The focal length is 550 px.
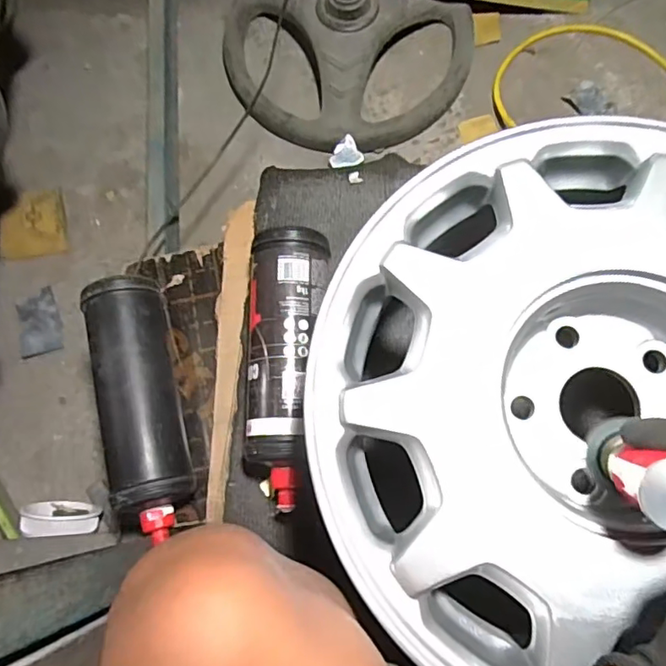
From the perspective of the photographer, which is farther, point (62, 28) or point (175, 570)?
point (62, 28)

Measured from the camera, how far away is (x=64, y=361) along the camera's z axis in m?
0.812

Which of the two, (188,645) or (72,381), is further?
(72,381)

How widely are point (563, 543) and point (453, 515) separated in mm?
70

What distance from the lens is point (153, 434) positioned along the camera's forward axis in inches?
20.94

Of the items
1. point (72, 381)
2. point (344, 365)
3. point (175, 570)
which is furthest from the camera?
point (72, 381)

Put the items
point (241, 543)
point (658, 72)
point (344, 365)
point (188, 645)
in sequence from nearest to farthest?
point (188, 645) < point (241, 543) < point (344, 365) < point (658, 72)

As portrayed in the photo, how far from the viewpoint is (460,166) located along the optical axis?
424 mm

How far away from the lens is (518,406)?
16.34 inches

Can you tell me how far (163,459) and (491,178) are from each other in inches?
15.20

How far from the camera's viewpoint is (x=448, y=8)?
0.901 m

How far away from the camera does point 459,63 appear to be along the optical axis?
90.7 cm

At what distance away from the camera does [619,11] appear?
939 millimetres

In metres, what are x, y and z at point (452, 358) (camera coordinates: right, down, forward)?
(0.084, 0.018, 0.384)

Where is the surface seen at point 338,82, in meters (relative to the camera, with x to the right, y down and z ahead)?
(0.009, -0.390, 0.852)

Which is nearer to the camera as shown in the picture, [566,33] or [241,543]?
[241,543]

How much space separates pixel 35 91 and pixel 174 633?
97.2 cm

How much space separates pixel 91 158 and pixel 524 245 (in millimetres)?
772

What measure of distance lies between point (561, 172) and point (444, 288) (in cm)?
16.5

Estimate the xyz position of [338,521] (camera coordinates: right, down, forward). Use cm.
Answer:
(0.4, 12.6, 36.6)

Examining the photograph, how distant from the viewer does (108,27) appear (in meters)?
0.964

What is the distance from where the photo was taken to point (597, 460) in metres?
0.399

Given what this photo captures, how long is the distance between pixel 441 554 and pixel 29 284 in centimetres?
75.0
